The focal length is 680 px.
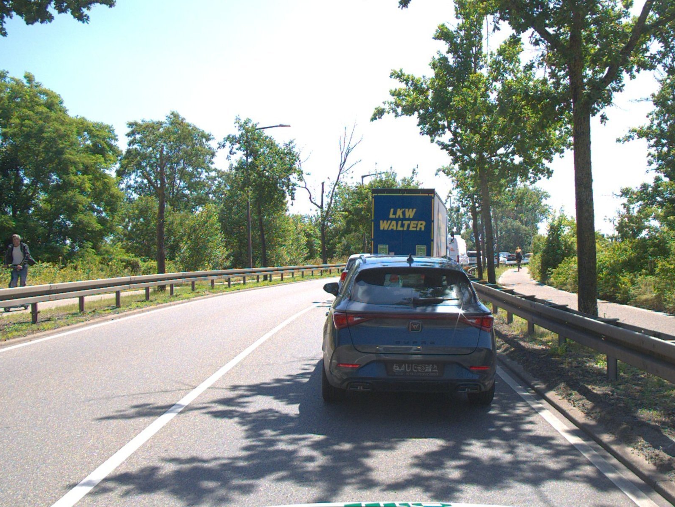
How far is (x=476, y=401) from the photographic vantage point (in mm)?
5905

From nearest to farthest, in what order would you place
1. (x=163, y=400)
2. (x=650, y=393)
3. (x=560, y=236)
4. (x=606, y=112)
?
(x=650, y=393), (x=163, y=400), (x=606, y=112), (x=560, y=236)

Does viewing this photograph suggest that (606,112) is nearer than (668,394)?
No

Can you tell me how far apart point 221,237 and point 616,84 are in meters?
37.0

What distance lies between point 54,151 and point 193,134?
76.6 feet

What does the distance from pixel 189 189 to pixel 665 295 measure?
51.3 metres

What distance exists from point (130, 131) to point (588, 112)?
56071 millimetres

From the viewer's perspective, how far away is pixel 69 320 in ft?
45.2

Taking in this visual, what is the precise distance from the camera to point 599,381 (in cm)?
728

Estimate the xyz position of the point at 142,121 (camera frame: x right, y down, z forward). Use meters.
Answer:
(-17.42, -11.24, 61.43)

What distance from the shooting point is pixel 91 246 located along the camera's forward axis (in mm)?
37449

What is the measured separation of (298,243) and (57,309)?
40055 millimetres

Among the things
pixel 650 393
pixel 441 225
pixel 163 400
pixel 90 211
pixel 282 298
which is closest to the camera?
pixel 650 393

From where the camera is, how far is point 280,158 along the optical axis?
1388 inches

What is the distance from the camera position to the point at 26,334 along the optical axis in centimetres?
1158

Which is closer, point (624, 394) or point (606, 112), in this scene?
point (624, 394)

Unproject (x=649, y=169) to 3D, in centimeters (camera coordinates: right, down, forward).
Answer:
(893, -229, 1920)

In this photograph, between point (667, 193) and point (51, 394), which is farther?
point (667, 193)

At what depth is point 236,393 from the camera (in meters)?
7.28

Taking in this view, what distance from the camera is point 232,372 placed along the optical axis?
27.8 ft

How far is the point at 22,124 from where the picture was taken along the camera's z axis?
35626 mm

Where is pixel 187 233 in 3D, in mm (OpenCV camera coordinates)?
(-11146, -1462, 51198)

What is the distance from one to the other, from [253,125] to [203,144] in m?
27.0
